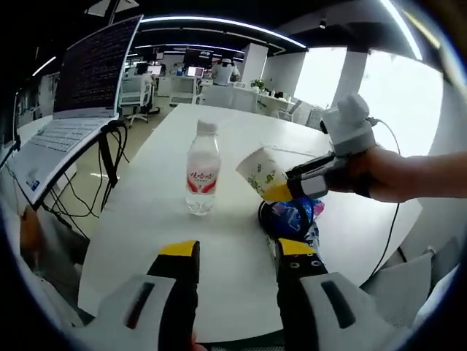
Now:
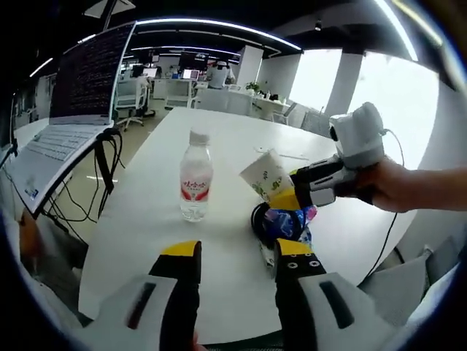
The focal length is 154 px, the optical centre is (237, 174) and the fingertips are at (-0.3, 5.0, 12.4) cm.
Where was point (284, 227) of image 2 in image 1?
[291, 222]
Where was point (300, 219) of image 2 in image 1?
[307, 213]
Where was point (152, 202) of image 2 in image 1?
[156, 197]
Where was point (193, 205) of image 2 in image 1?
[199, 197]
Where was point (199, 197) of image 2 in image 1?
[206, 189]
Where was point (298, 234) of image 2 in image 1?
[306, 229]
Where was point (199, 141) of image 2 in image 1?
[207, 130]
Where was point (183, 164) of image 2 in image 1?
[190, 155]
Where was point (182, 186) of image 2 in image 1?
[188, 177]
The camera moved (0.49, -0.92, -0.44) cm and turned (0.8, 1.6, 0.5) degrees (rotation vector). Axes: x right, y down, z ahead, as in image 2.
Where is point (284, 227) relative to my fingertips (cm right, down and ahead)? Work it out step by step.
Match in image 1: (291, 222)
Lens distortion: small
Without the rotation = (291, 222) rotated by (-0.8, -1.6, -0.5) degrees = (287, 223)
Shift in y = 223 - 227 = -4 px, too small to triangulate
Depth ≈ 28.9 cm
Right of the camera ≈ 9.4 cm
Down from the camera ≈ 10.9 cm
From the fingertips = (right, down, depth) - fingertips = (9.4, 10.9, 28.9) - (-0.3, 5.0, 12.4) = (9.7, 5.9, 16.5) cm
Between the fingers? no
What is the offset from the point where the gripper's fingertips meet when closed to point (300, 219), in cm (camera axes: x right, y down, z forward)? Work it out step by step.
Match in image 1: (307, 213)
Lens distortion: small
Without the rotation = (307, 213) rotated by (-0.8, -1.6, -0.5) degrees = (302, 214)
Shift in y = 214 - 219 = -5 px, too small to triangulate
Depth ≈ 29.6 cm
Right of the camera ≈ 13.1 cm
Down from the camera ≈ 9.4 cm
From the fingertips = (right, down, depth) - fingertips = (13.1, 9.4, 29.6) - (-0.3, 5.0, 12.4) = (13.4, 4.4, 17.2) cm
Between the fingers? no
